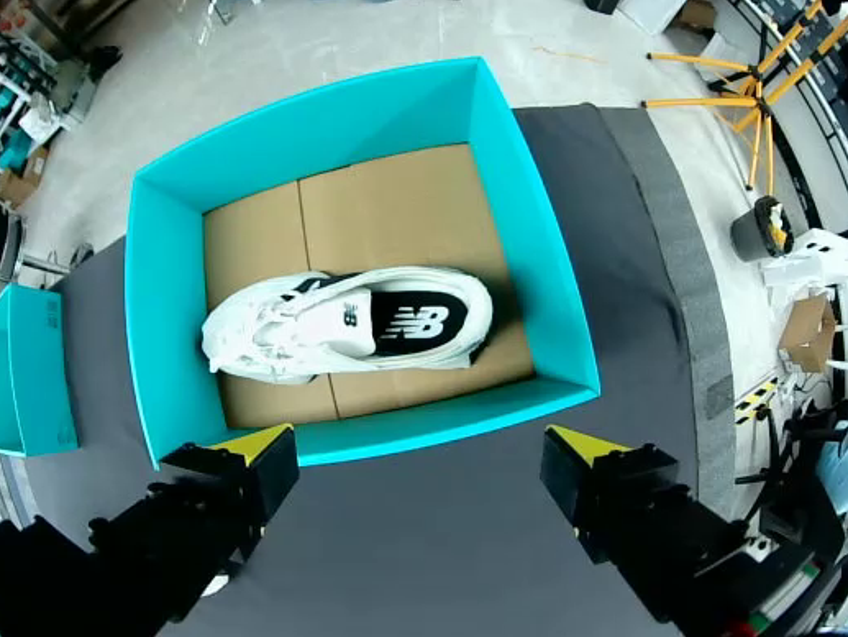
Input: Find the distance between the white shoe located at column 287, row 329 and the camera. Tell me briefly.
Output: It's roughly 10.7 in from the lens.
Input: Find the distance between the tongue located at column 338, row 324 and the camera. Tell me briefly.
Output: It's roughly 10.4 in from the lens.
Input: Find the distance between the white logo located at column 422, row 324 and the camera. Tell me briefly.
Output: It's roughly 12.0 in from the lens.
